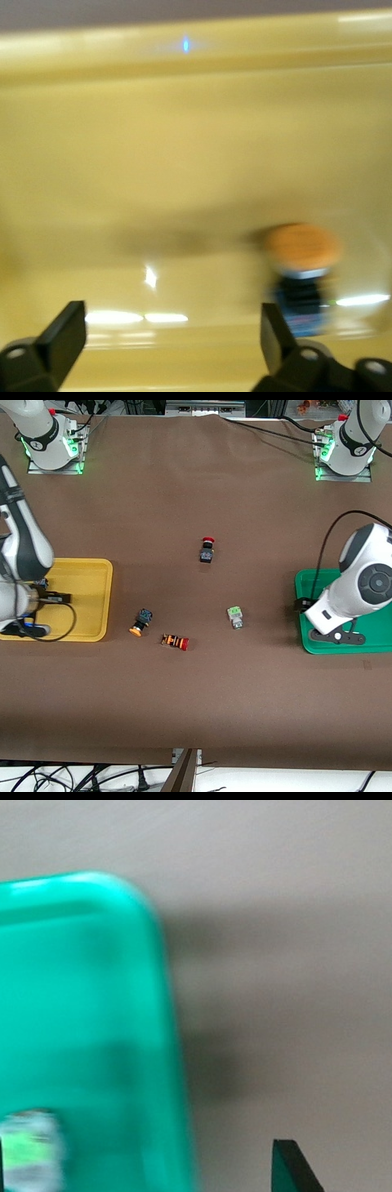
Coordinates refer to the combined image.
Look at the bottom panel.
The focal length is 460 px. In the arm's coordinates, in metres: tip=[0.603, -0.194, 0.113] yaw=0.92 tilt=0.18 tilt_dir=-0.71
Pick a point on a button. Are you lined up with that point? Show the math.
Button: at (31, 1156)
Spot straight below the gripper: (151, 1032)
Gap right in the picture ≈ -0.074 m
Gap up in the picture ≈ -0.076 m
Picture right, in the arm's axes = (cos(yaw), sin(yaw)) = (cos(0.92), sin(0.92)) = (0.606, 0.796)
Picture up, in the arm's axes = (-sin(yaw), cos(yaw)) = (-0.796, 0.606)
Move = gap right * picture right + gap up * picture up = -0.074 * (0.606, 0.796) + (-0.076) * (-0.796, 0.606) = (0.016, -0.105) m
Target = tip + move = (0.603, -0.194) + (0.016, -0.105) = (0.619, -0.299) m
Distance to move = sqrt(0.016^2 + (-0.105)^2) = 0.106 m
Lined up (within 0.02 m)? 0.106 >= 0.02, so no
